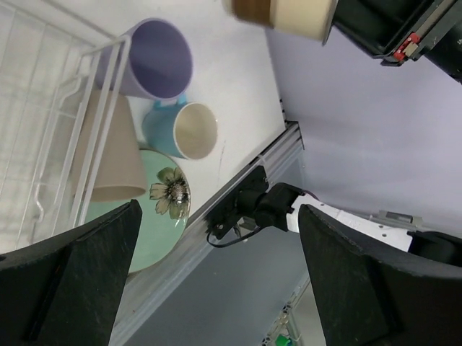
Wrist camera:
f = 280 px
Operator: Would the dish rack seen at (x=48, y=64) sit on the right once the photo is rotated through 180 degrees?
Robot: Yes
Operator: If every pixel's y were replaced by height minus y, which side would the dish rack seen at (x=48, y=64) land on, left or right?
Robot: Left
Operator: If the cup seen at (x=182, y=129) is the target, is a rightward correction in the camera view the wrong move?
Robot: Yes
